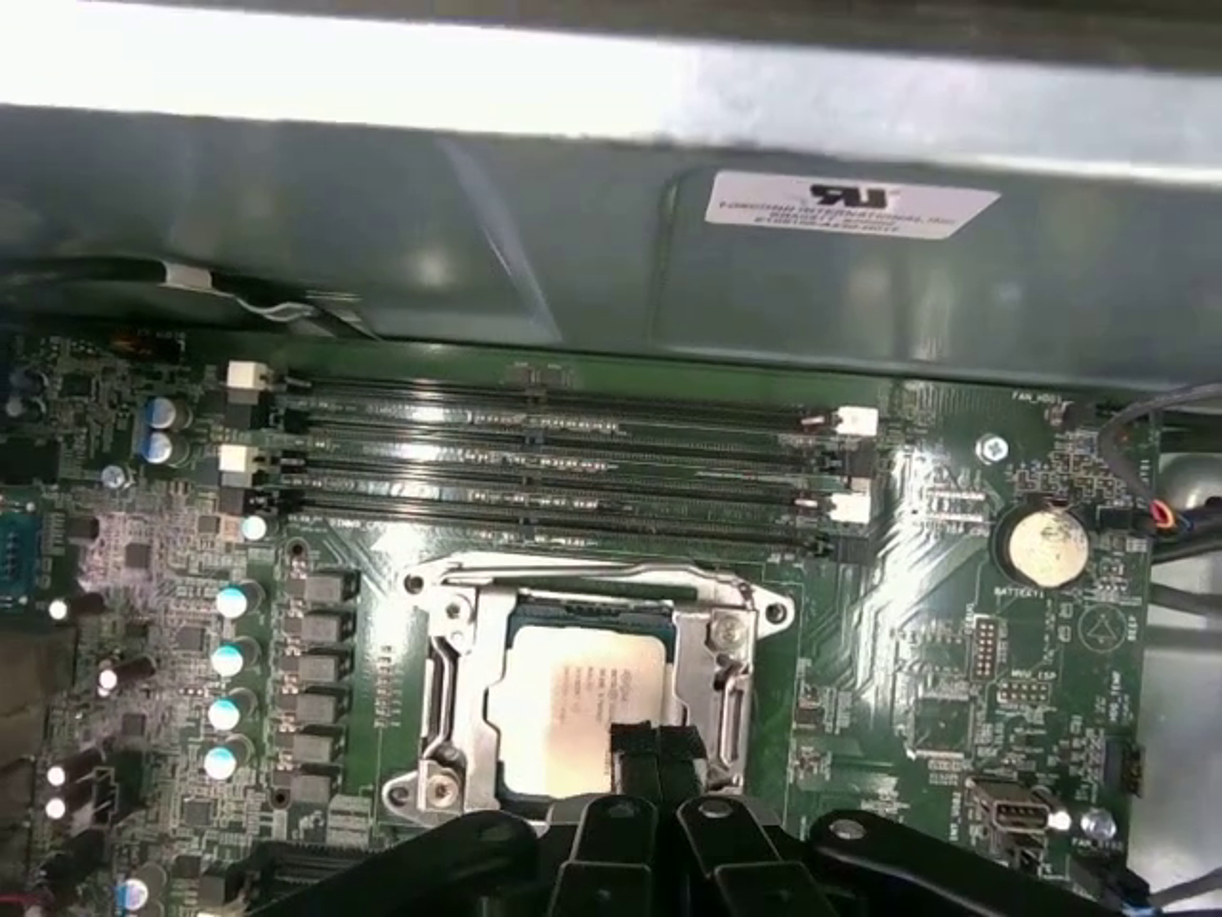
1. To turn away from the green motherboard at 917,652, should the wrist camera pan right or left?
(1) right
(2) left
(2)
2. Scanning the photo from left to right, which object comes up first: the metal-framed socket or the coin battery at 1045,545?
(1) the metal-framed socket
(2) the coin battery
(1)
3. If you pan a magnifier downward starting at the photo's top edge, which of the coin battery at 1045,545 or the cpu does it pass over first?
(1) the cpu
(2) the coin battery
(2)
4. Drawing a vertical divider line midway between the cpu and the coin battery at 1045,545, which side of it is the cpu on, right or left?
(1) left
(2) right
(1)
